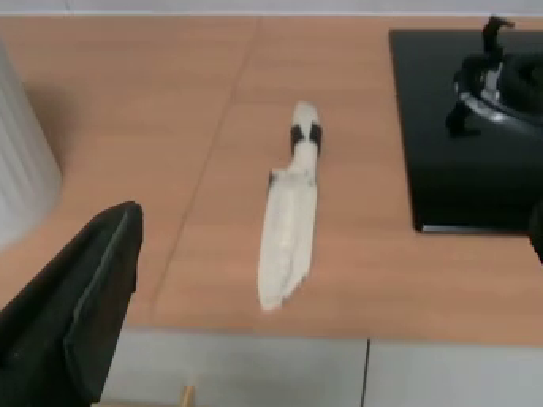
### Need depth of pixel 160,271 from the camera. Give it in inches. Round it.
16 inches

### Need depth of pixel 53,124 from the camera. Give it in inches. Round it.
23 inches

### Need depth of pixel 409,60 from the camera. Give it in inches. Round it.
27 inches

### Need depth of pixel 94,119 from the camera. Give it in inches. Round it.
23 inches

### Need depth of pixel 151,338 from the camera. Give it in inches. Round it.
16 inches

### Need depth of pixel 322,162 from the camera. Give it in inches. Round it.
20 inches

